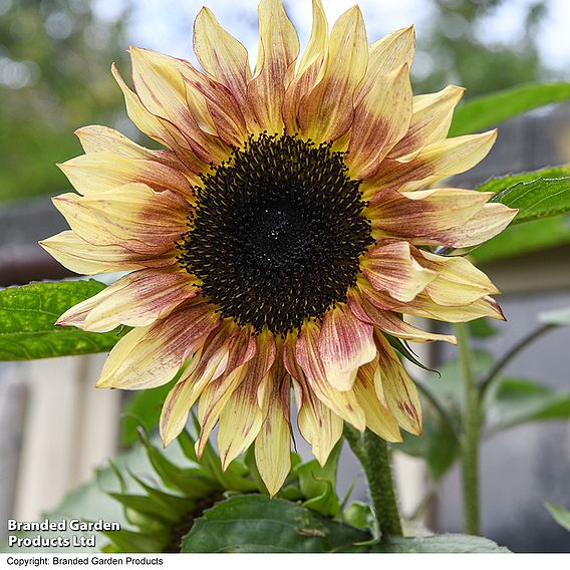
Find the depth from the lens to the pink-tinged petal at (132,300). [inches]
15.7 inches
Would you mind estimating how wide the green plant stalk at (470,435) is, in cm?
0.8 centimeters
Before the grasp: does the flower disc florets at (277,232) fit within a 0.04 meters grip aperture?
No
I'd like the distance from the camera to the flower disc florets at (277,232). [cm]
41.9 centimeters
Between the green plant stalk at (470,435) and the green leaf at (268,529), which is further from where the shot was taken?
The green plant stalk
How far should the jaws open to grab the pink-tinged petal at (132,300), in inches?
0.7 inches
